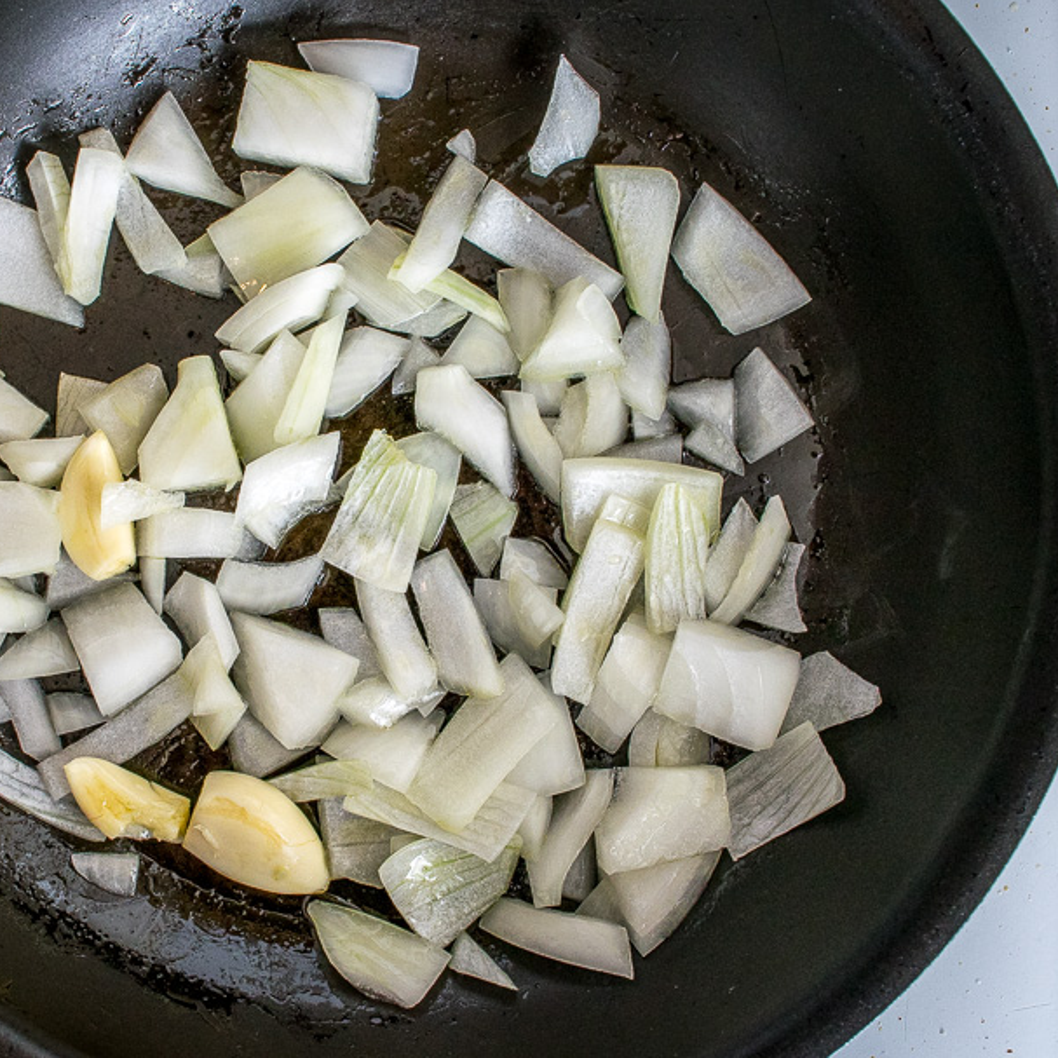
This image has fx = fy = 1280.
Q1. Planning a pinch grasp on the peeled garlic clove at (257, 837): how wide is it?
A1. approx. 1.9 cm

Q2. What's the grasp width for the onion piece at (481, 748)?
A2. approx. 1.5 cm

Q3. The onion piece at (481, 748): how long?
A3. approx. 3.4 cm

Q4. How much length does the peeled garlic clove at (257, 837) have?
A4. approx. 3.0 cm

